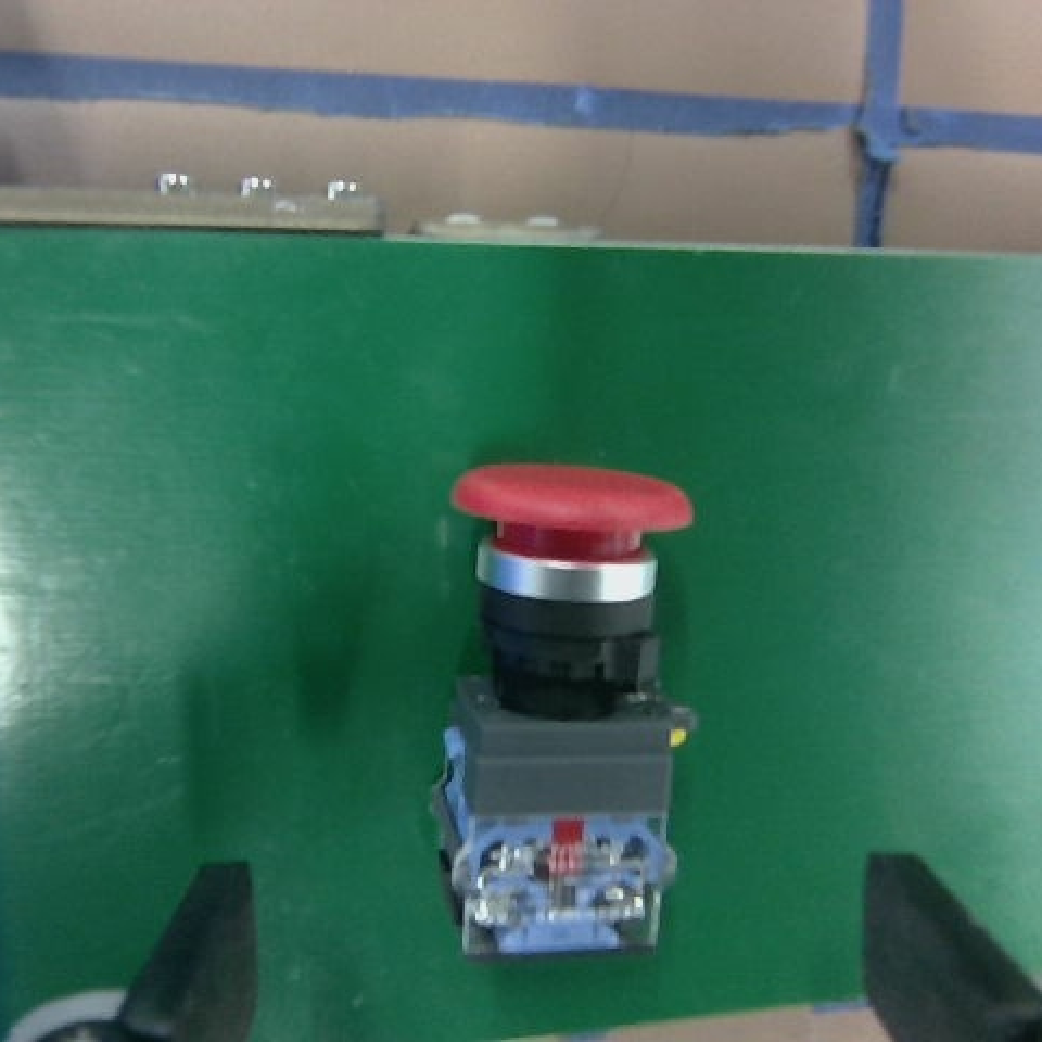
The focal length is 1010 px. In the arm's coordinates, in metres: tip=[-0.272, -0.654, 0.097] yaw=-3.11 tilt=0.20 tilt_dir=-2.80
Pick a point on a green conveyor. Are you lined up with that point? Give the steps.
Green conveyor: at (194, 439)
Where the gripper would land: (545, 877)
Offset right in the image ≈ -0.055 m
Offset up in the image ≈ 0.073 m
Image right, in the arm's axes = (cos(yaw), sin(yaw)) = (cos(-3.11), sin(-3.11)) = (-1.000, -0.032)
Image up, in the arm's axes = (-sin(yaw), cos(yaw)) = (0.032, -1.000)
Move = offset right × image right + offset up × image up = -0.055 × (-1.000, -0.032) + 0.073 × (0.032, -1.000) = (0.057, -0.071) m
Target = tip + move = (-0.272, -0.654) + (0.057, -0.071) = (-0.215, -0.725) m
Length of the move = √(0.057² + (-0.071)²) = 0.091 m
Lined up (within 0.02 m)? 0.091 ≥ 0.02, so no
